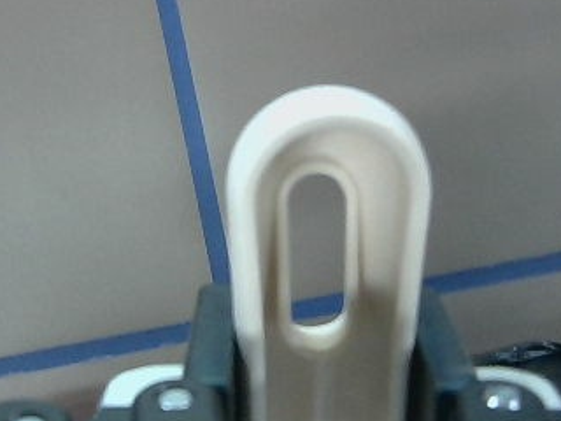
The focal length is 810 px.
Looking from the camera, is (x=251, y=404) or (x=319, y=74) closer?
(x=251, y=404)

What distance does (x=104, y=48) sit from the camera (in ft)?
1.235

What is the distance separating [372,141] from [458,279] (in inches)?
10.89

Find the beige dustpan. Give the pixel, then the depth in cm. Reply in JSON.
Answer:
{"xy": [325, 211], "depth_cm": 38.5}

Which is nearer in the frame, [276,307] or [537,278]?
[276,307]

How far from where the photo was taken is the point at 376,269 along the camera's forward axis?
141 mm

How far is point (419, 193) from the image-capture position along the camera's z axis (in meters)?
0.127

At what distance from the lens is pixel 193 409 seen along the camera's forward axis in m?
0.107

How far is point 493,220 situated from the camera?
15.41 inches

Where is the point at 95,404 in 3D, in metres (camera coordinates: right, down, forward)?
(-0.086, 0.090, 0.382)

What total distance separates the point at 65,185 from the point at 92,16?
8.0 cm

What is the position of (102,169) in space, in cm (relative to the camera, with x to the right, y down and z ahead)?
(-8.4, -1.9, 37.9)

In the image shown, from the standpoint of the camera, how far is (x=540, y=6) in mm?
388

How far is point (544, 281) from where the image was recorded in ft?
1.292

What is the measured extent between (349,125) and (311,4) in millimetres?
270

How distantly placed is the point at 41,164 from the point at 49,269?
0.162 feet

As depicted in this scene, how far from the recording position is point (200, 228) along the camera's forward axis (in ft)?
1.255
